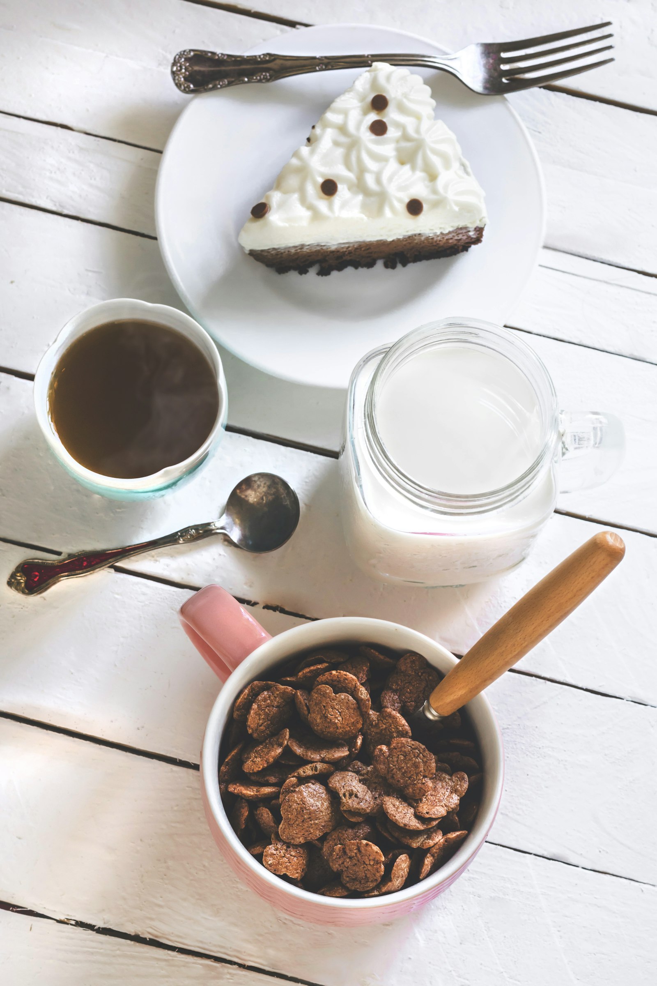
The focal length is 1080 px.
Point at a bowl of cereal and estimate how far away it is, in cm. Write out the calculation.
Pixel: (340, 763)
Edge pixels: (201, 592), (440, 890)
Apparent size = sqrt((440 - 201)^2 + (890 - 592)^2) = 382 px
Actual size ≈ 13.7 cm
Distance from the camera = focal length * actual size / apparent size = 1080 * 13.7 / 382 = 38.7 cm
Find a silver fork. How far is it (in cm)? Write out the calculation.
Pixel: (464, 62)
Edge pixels: (171, 71), (612, 59)
Apparent size = sqrt((612 - 171)^2 + (71 - 59)^2) = 441 px
Actual size ≈ 19.3 cm
Distance from the camera = focal length * actual size / apparent size = 1080 * 19.3 / 441 = 47.3 cm
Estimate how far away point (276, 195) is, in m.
0.466
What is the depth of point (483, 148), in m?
0.479
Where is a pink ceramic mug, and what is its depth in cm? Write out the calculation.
Pixel: (257, 660)
Edge pixels: (210, 586), (426, 902)
Apparent size = sqrt((426 - 210)^2 + (902 - 586)^2) = 383 px
Actual size ≈ 14.0 cm
Distance from the camera = focal length * actual size / apparent size = 1080 * 14.0 / 383 = 39.5 cm
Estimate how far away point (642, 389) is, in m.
0.499
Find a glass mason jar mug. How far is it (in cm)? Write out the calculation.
Pixel: (460, 454)
Edge pixels: (350, 549), (549, 378)
Apparent size = sqrt((549 - 350)^2 + (549 - 378)^2) = 262 px
Actual size ≈ 10.0 cm
Distance from the camera = focal length * actual size / apparent size = 1080 * 10.0 / 262 = 41.2 cm
